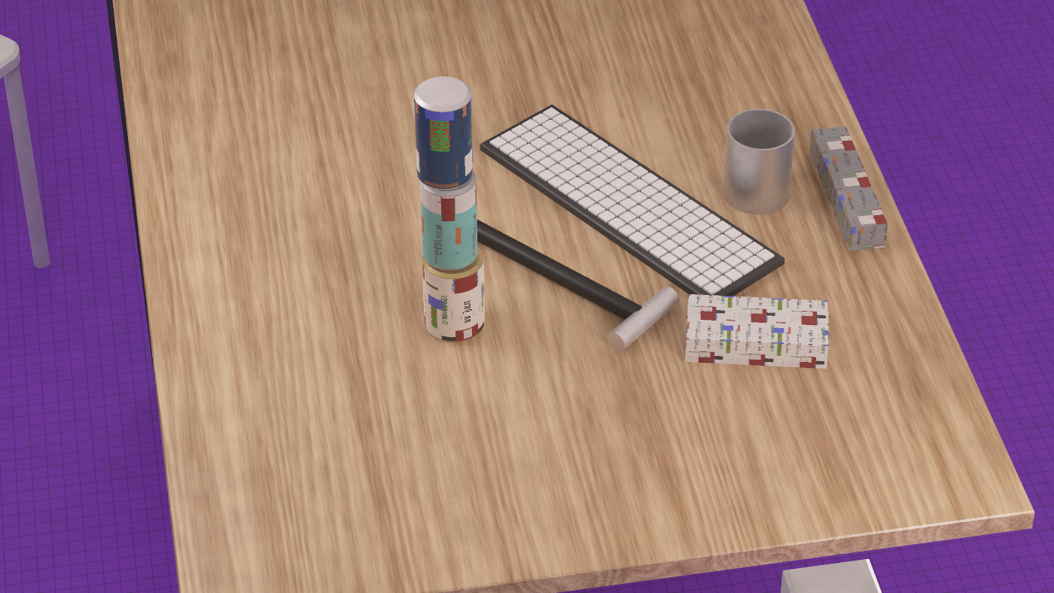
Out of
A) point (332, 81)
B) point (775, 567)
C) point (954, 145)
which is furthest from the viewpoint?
point (954, 145)

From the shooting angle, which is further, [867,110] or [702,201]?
[867,110]

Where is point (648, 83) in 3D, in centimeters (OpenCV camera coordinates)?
(16.7, -29.2, 366.8)

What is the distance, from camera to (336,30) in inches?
148.19

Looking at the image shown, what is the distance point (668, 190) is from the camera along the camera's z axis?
346.5 centimetres

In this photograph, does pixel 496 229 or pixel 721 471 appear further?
pixel 496 229

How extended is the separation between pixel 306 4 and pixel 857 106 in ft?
5.029

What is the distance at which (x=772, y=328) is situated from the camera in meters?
3.230

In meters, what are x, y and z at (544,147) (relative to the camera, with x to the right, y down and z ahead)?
(0.023, -0.196, 3.534)

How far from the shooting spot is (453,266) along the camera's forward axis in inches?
125.75

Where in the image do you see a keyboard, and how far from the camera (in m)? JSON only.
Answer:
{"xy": [632, 205], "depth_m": 3.443}

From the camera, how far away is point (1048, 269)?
15.324 feet

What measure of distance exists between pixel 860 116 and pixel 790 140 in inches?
64.31

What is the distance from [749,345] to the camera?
3216mm

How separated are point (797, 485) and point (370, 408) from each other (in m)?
0.515

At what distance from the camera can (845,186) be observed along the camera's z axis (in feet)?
11.268

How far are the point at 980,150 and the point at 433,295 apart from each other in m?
1.961

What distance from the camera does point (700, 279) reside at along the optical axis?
3.332 meters
